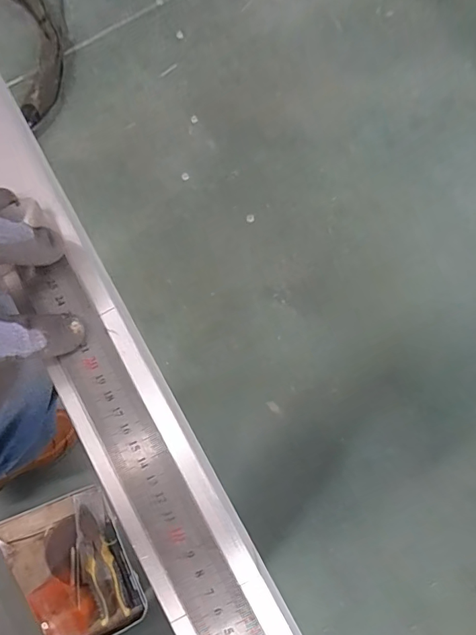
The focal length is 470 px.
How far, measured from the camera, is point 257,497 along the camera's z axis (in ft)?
2.795

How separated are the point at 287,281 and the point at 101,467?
88.8 cm

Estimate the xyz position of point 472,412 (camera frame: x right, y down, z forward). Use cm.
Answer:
(47.6, 20.5, 101.0)

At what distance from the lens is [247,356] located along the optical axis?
1009 millimetres

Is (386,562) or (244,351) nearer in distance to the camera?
(386,562)

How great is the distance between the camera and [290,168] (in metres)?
1.176

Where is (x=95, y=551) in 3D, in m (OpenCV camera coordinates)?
(-0.238, 0.392, 0.714)

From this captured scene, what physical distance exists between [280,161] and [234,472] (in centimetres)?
71.5

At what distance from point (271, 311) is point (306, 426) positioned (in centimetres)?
26.2

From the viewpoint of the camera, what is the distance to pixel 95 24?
1256mm

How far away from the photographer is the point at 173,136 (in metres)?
1.183

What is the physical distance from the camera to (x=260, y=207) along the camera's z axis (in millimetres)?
1138

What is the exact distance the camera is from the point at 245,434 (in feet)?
3.020

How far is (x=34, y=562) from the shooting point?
0.706 m

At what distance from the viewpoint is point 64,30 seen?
1211 mm

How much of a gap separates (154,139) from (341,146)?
0.425 meters

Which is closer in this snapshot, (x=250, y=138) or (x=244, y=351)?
(x=244, y=351)

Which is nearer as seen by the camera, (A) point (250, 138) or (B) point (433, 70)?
(A) point (250, 138)

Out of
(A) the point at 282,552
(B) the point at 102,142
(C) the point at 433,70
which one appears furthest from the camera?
(C) the point at 433,70

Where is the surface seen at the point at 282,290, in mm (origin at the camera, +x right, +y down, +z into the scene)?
(89, -45, 1079)

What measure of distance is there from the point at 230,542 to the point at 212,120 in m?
1.118

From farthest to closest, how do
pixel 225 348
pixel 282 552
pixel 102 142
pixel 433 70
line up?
pixel 433 70 > pixel 102 142 > pixel 225 348 > pixel 282 552

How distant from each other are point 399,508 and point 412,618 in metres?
0.197
